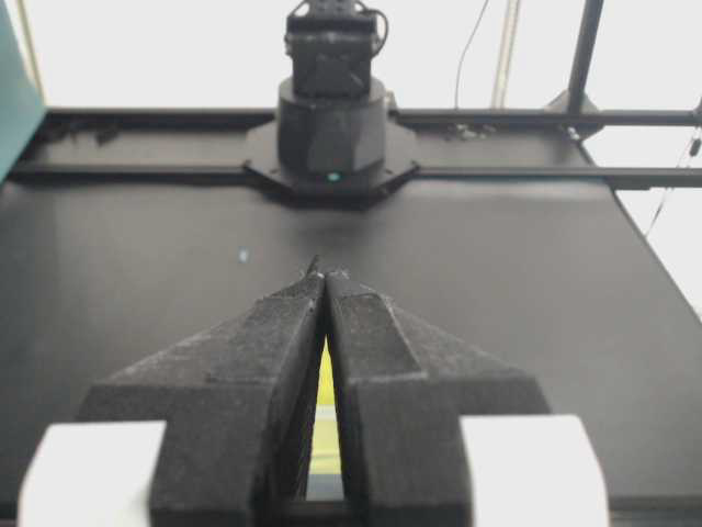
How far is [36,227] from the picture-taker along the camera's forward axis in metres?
0.679

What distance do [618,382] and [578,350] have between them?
40 mm

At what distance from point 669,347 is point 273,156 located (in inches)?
17.32

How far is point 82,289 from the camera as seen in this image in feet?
1.927

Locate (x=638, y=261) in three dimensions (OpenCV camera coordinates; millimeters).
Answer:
(274, 3, 635)

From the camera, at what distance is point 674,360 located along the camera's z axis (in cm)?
51.7

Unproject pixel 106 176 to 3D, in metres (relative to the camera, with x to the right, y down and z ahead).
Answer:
(-0.256, -0.092, 0.772)

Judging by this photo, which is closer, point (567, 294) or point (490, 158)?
point (567, 294)

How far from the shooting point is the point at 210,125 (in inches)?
35.43

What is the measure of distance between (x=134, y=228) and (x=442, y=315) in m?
0.315

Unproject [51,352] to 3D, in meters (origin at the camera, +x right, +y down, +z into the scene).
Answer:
(-0.213, 0.070, 0.516)

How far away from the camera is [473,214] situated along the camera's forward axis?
71.2 centimetres

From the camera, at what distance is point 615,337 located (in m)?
0.539

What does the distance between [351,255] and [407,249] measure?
0.176ft

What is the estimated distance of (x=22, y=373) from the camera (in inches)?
19.55

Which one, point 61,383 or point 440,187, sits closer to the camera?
point 61,383

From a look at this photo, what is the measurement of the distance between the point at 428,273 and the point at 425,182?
19.0 centimetres

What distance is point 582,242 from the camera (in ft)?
2.186

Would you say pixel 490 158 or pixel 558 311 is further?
pixel 490 158

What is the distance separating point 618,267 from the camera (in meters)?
0.627

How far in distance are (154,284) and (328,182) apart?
0.701ft
